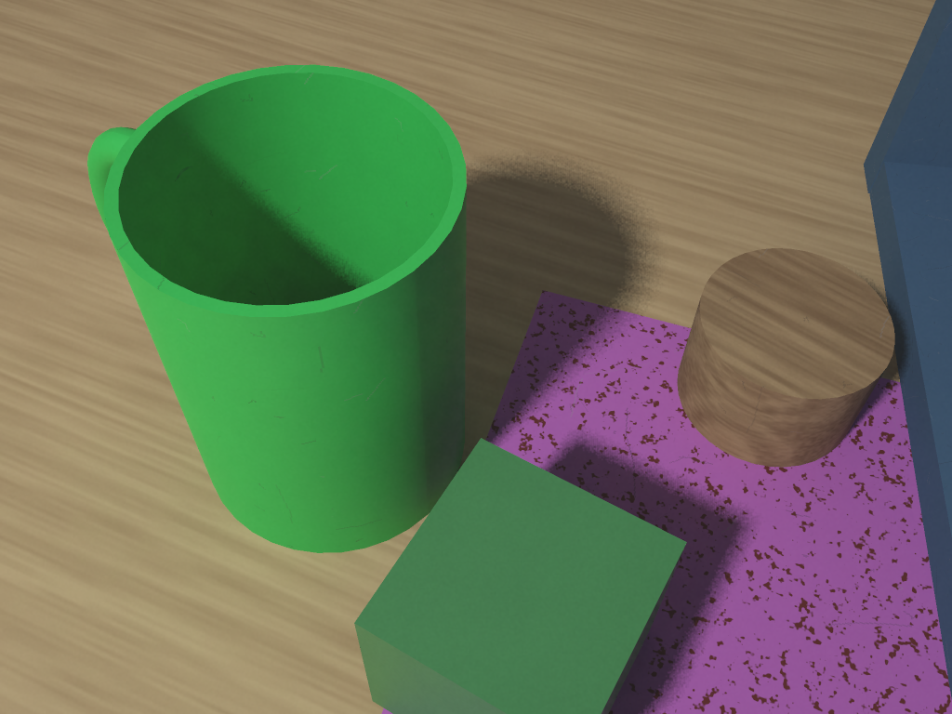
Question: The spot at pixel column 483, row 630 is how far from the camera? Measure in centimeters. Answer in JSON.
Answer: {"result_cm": 20.7}

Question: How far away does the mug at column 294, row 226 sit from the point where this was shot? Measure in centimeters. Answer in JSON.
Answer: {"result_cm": 27.5}

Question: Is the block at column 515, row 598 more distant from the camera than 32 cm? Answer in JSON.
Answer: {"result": false}

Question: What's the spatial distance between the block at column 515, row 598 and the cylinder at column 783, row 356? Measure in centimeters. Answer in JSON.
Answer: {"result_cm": 11.1}

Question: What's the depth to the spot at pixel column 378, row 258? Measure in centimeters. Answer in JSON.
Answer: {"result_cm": 28.3}

